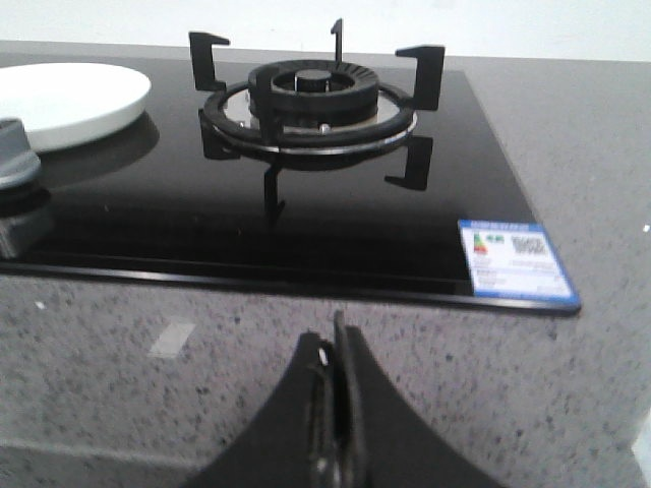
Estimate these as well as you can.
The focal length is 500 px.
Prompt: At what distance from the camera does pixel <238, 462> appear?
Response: Approximately 2.6 inches.

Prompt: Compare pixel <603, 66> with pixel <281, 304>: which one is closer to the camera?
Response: Pixel <281, 304> is the nearer one.

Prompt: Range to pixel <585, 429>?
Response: Roughly 7.0 inches from the viewpoint.

